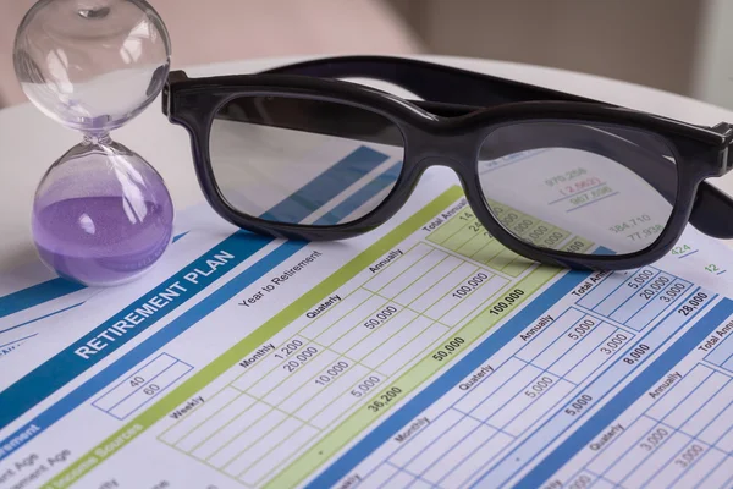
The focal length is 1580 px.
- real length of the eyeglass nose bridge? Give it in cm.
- approximately 1.9 cm
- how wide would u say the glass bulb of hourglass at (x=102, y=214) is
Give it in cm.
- approximately 3.8 cm
